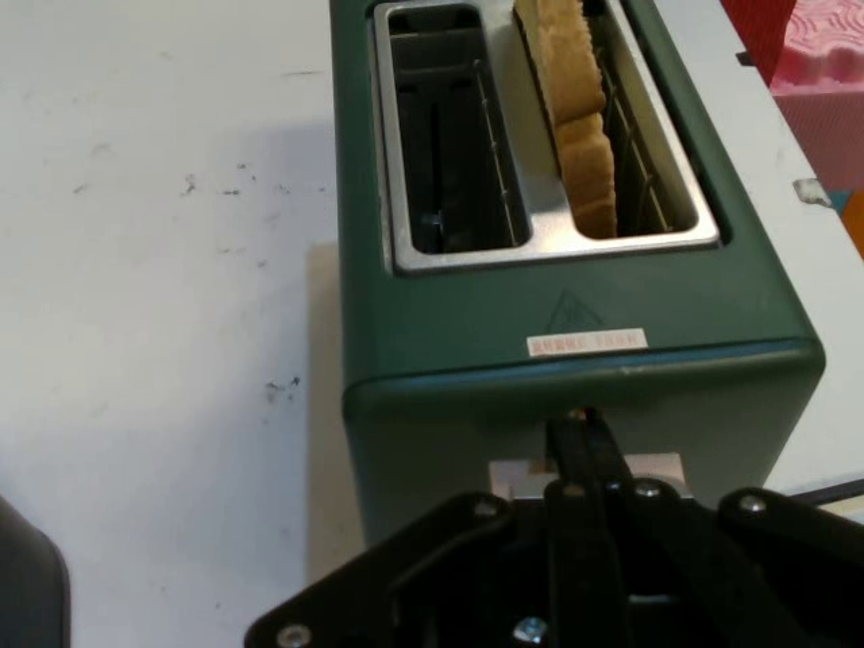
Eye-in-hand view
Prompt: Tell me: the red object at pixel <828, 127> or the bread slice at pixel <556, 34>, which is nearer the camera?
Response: the bread slice

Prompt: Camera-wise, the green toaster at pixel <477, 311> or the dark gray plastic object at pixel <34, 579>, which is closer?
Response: the green toaster

